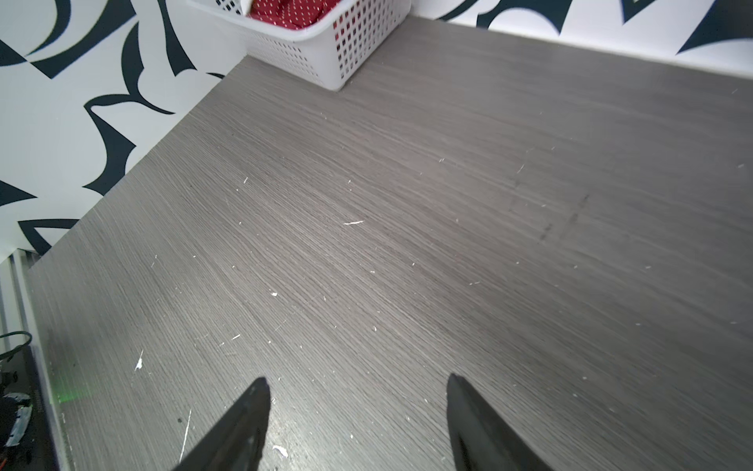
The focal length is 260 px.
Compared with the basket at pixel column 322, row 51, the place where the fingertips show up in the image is lower.
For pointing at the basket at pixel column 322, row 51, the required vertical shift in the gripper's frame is up.
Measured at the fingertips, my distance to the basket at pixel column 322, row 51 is 37 centimeters.
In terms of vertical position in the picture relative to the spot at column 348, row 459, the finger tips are further up.
